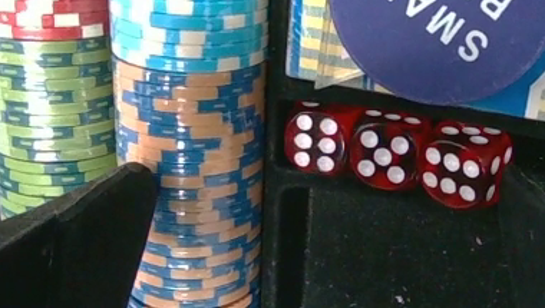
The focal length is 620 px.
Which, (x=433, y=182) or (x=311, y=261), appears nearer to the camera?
(x=433, y=182)

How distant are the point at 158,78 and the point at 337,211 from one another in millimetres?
69

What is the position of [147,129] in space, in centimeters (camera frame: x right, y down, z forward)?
(-2.9, -0.6, 15.4)

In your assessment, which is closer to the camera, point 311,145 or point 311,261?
point 311,145

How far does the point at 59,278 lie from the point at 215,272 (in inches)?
2.55

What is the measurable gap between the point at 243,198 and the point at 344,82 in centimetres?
4.2

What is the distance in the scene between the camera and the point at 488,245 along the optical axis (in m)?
0.169

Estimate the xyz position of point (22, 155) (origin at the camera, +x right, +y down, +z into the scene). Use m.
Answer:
(-0.066, 0.000, 0.177)

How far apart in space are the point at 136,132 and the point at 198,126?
16 mm

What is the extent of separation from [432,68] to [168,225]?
78 millimetres

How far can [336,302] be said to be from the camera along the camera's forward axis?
7.84 inches

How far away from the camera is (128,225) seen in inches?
5.51

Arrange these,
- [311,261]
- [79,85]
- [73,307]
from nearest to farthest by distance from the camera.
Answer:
[73,307] < [79,85] < [311,261]

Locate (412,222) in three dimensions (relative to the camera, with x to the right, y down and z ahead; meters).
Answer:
(0.040, 0.020, 0.177)

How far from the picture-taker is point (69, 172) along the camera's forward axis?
17.9cm

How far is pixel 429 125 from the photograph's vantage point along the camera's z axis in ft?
0.486

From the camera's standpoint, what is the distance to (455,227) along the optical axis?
0.171 m

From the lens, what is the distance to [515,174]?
13.0 cm

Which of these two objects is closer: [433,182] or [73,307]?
[73,307]

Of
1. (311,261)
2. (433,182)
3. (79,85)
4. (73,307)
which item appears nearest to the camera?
(73,307)

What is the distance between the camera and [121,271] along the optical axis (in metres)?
0.137

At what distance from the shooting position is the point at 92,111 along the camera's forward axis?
6.88 inches
